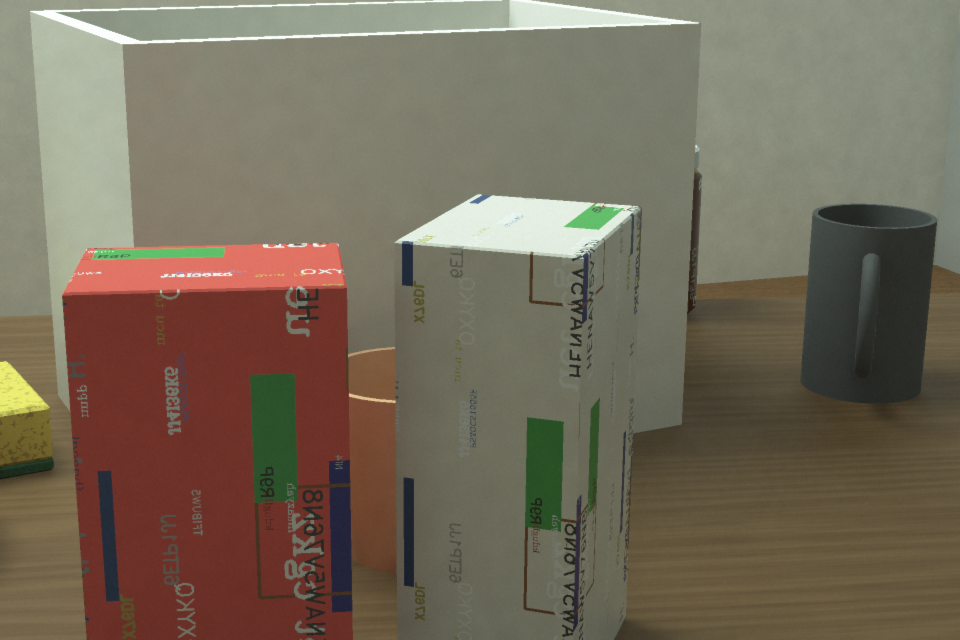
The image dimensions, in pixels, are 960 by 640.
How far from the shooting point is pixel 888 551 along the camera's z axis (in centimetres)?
66.5

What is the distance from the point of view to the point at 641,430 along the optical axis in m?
0.812

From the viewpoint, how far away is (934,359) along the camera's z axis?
94.4 cm

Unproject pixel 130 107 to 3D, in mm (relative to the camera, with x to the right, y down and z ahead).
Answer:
(-151, -92, 639)

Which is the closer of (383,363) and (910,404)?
(383,363)

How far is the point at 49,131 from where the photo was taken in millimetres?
792

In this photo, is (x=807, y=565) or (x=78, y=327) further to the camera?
(x=807, y=565)

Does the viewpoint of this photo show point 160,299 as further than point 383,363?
No

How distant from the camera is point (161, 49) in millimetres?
639

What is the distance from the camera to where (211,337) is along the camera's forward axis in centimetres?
48.0

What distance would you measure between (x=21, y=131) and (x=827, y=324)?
266.1 centimetres

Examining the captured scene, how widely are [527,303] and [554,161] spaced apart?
0.881 ft

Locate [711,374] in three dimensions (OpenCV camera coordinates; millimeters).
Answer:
(143, 34, 911)

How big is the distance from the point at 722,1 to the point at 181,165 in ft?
10.421

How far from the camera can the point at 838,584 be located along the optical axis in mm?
633

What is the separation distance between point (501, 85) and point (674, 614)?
0.885 feet

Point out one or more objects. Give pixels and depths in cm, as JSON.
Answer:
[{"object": "mug", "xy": [867, 302], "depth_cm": 81.0}]

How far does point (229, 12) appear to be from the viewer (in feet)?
2.759
